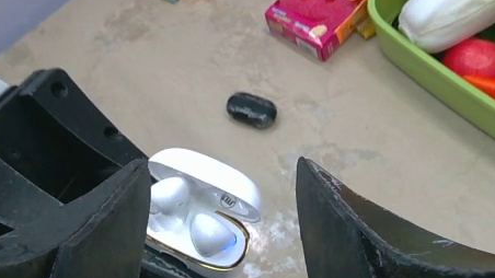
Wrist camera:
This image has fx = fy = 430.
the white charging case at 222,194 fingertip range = 28 millimetres
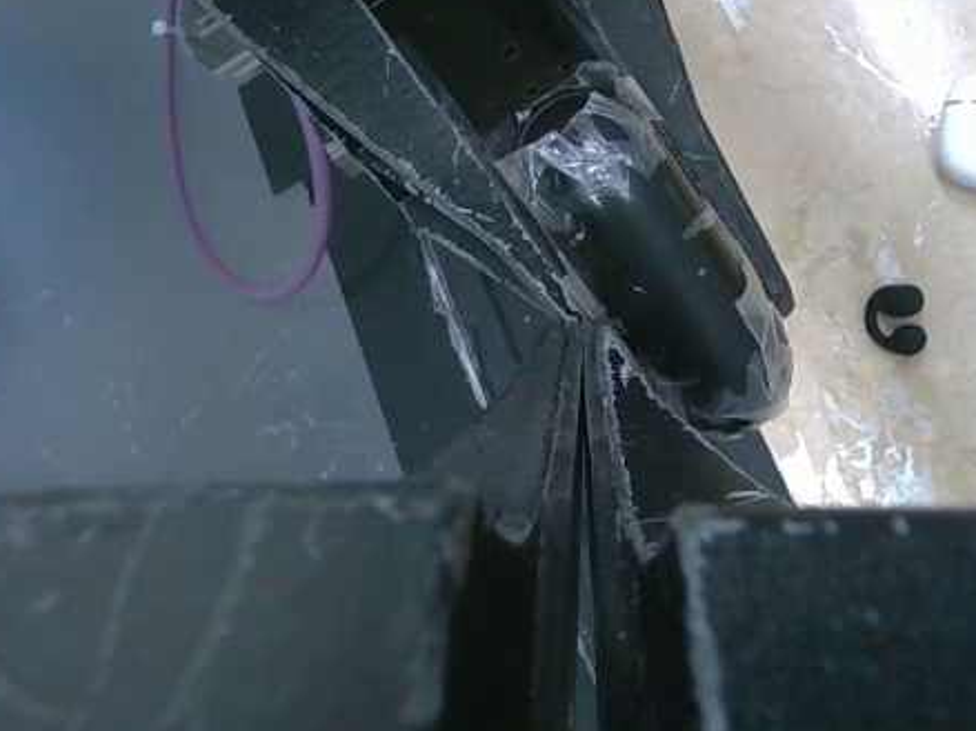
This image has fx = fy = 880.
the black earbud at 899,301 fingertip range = 212 millimetres
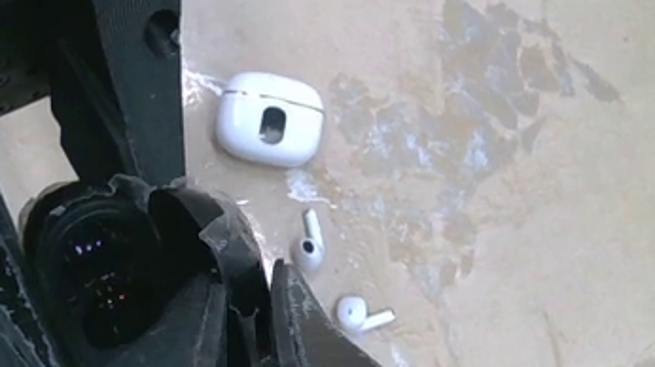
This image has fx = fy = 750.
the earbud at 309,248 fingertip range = 230 millimetres
